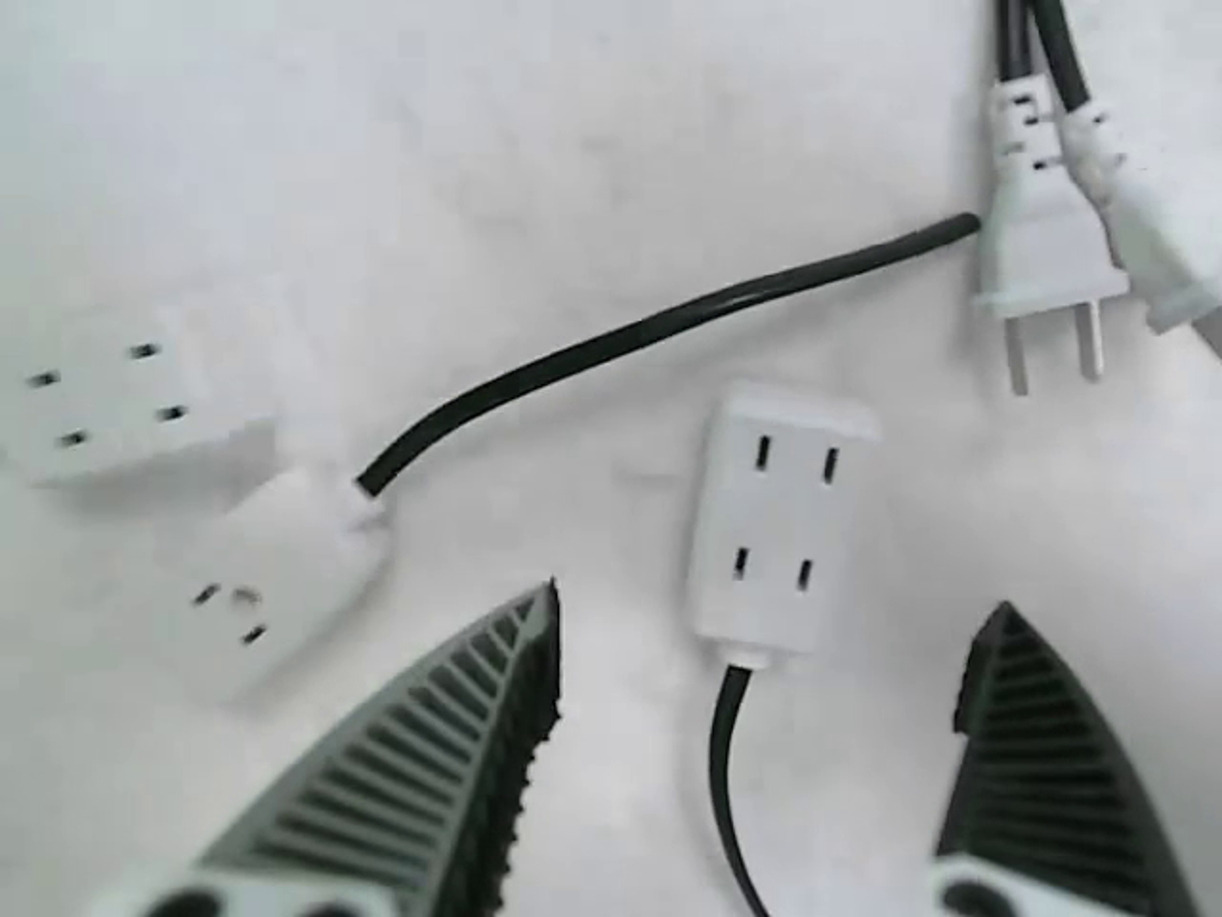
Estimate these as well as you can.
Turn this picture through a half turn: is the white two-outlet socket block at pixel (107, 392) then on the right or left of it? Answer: right
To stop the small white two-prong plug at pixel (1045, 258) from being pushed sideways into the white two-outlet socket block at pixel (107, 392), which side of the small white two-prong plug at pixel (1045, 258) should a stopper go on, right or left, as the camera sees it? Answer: left
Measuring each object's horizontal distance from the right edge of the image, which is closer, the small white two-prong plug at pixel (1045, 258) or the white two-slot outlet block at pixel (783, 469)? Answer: the small white two-prong plug
